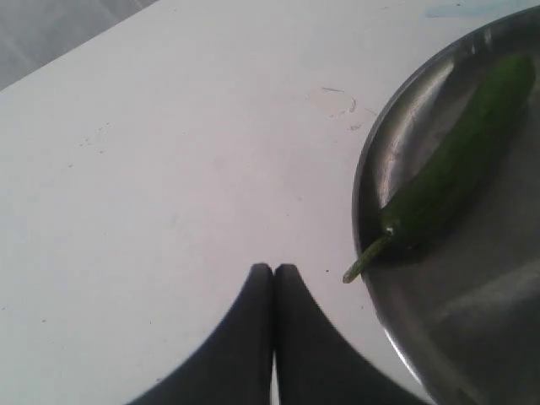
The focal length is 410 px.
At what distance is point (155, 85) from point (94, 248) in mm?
148

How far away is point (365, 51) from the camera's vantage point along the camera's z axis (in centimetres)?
30.0

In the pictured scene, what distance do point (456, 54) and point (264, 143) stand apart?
13.2 cm

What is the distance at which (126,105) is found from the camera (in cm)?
36.0

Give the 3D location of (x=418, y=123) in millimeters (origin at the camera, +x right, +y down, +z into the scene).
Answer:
(91, -37, 254)

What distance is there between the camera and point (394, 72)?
0.28 metres

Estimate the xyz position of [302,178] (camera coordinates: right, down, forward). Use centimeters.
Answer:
(2.2, -0.4, 26.7)

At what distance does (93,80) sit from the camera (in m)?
0.40

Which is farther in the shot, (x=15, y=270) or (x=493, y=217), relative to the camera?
(x=15, y=270)

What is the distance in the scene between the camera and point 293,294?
0.314ft

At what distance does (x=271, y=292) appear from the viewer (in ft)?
0.32

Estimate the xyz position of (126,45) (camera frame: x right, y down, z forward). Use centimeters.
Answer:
(-13.7, -13.3, 40.4)

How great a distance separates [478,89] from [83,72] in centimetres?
34.6

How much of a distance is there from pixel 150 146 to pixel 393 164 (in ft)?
0.61

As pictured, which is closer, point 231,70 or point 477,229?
point 477,229

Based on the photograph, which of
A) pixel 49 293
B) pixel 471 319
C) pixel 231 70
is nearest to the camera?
pixel 471 319

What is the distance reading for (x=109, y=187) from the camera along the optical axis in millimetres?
320

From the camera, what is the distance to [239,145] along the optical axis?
0.976 ft

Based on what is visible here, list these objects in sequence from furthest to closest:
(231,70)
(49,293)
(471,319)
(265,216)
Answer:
(231,70) → (49,293) → (265,216) → (471,319)

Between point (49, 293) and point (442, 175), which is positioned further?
point (49, 293)

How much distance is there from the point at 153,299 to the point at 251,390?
0.21m

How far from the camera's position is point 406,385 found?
19.5cm

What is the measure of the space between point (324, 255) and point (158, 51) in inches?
10.08
